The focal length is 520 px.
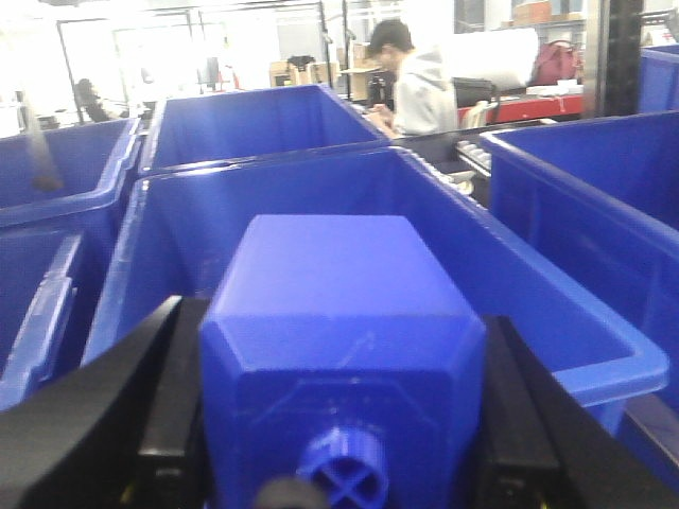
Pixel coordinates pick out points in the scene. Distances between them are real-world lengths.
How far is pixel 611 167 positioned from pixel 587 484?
2.781ft

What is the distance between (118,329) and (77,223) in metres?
0.22

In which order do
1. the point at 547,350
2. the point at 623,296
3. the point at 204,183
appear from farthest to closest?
the point at 204,183 → the point at 623,296 → the point at 547,350

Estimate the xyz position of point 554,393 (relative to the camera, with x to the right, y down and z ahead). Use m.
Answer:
(0.037, 0.027, 0.087)

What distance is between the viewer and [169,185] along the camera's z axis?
25.72 inches

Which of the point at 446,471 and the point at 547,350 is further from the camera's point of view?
the point at 547,350

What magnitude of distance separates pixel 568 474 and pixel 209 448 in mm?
52

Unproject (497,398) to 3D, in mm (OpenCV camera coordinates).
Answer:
(28, 27, 86)

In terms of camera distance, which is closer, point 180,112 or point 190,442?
point 190,442

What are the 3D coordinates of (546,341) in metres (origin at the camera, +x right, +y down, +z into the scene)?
(0.172, 0.087, 0.415)

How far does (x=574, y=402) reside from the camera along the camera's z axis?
0.278 ft

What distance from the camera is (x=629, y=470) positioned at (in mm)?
69

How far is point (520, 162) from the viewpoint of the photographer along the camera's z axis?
637mm

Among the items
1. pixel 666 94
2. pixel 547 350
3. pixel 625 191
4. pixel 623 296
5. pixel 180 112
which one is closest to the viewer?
pixel 547 350

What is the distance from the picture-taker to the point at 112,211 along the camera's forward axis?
0.56 metres

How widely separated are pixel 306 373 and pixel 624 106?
1263 mm

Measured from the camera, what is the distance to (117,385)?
7.8 centimetres

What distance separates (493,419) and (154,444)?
5.2 centimetres

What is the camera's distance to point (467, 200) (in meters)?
0.54

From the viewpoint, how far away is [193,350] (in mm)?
98

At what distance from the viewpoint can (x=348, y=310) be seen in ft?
0.27

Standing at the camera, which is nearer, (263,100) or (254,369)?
(254,369)

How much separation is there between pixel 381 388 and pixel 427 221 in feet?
1.84
